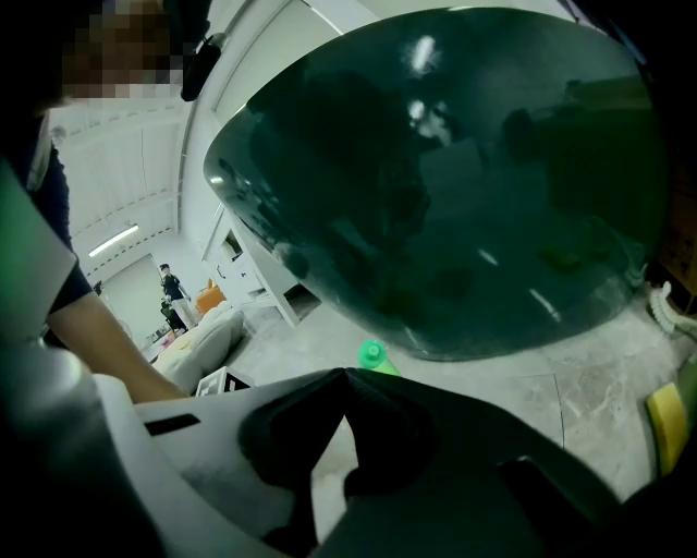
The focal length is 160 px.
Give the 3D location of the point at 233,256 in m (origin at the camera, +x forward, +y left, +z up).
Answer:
(0.931, 0.746, 0.160)

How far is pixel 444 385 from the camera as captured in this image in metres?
0.277

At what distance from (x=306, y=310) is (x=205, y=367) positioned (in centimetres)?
72.3

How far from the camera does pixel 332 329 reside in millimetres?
709

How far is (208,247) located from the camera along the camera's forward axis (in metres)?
0.994

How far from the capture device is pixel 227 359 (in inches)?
34.44

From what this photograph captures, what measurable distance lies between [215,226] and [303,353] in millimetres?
879

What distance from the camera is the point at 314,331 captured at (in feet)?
2.490

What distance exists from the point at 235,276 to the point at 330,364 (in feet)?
2.820

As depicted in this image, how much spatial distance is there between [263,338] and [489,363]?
3.524ft

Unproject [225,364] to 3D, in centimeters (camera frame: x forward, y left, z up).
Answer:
(82.1, 76.9, -52.0)

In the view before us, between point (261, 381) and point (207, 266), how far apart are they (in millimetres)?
1205

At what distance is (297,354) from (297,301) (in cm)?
62.6

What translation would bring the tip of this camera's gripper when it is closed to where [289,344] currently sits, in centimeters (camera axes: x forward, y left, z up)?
(63.7, 28.4, -25.6)

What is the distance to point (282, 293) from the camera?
85.4 centimetres

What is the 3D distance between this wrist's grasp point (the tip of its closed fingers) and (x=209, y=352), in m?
1.083

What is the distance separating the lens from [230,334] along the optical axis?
904 mm

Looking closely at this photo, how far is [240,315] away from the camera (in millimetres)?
1015

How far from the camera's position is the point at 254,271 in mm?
795

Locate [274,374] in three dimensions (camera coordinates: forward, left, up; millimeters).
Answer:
(586, 302, -380)
